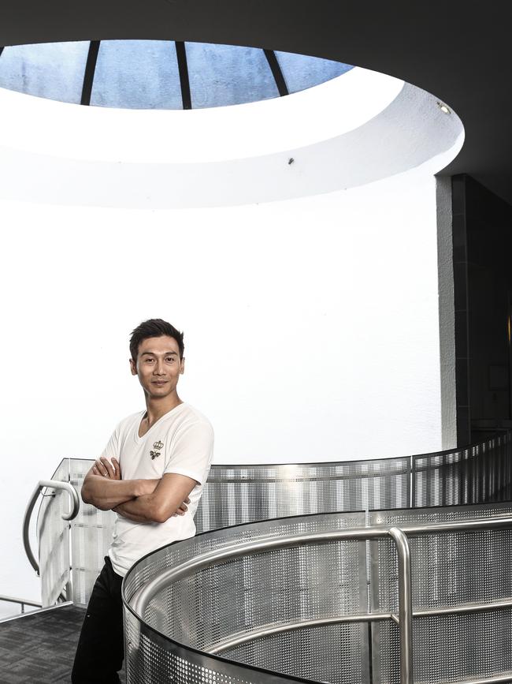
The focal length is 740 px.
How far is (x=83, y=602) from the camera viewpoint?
6297 millimetres

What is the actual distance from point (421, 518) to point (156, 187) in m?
7.79

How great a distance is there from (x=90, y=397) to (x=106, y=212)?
2635 millimetres

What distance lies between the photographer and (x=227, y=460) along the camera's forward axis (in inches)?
396

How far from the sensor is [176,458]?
304cm

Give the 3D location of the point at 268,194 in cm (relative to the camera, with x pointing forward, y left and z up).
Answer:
(995, -18, 199)

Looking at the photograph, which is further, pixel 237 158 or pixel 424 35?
pixel 237 158

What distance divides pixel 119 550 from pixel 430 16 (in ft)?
11.8

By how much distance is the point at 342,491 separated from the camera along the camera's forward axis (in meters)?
6.38

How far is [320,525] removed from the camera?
3.17 metres

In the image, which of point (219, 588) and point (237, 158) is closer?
point (219, 588)

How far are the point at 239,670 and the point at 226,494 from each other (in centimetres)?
474

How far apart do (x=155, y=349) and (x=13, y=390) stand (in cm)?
765

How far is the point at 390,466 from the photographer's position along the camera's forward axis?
6.54m

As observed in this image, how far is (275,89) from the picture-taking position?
964 cm

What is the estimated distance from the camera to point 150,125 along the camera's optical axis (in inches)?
395

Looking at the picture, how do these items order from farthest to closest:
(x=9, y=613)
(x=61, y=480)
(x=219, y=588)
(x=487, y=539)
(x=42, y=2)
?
(x=9, y=613)
(x=61, y=480)
(x=42, y=2)
(x=487, y=539)
(x=219, y=588)

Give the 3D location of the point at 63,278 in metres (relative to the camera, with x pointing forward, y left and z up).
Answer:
(10.50, 2.75, 0.90)

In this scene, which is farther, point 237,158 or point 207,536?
point 237,158

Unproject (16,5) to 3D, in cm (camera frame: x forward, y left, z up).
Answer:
(430, 140, 196)

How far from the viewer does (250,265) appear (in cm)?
1009

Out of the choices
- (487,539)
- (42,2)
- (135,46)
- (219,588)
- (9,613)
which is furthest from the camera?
(9,613)

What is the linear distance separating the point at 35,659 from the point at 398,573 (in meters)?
3.03
